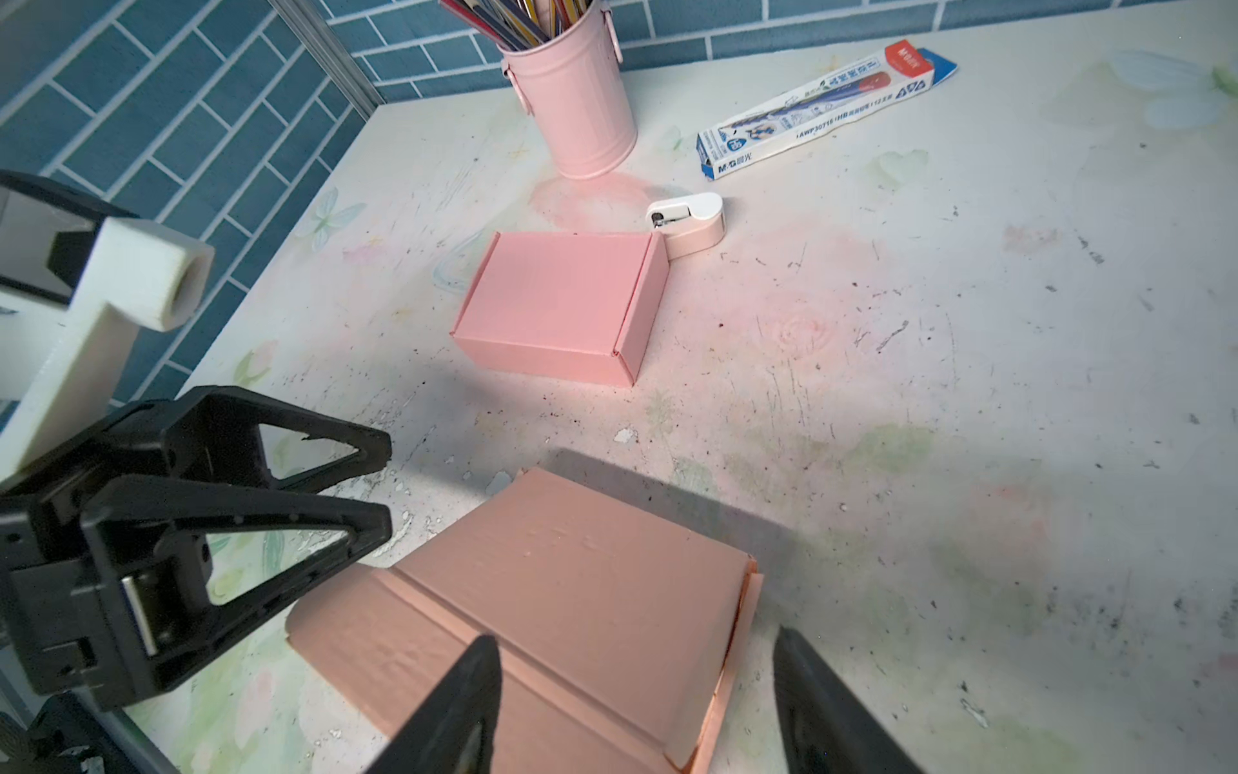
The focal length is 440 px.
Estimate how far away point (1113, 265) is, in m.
0.265
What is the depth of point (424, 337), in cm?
42.6
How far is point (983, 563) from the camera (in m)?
0.225
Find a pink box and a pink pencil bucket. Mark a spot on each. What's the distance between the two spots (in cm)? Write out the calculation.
Pink box: pixel (565, 294), depth ≈ 33.1 cm
Pink pencil bucket: pixel (565, 76), depth ≈ 36.6 cm
Difference across the image ≈ 18.0 cm
Depth difference = 36.6 - 33.1 = 3.5 cm
Straight-line distance = √(difference across the image² + depth difference²) = √(18.0² + 3.5²) = 18.3 cm
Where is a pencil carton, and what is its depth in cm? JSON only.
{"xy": [900, 71], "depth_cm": 35.9}
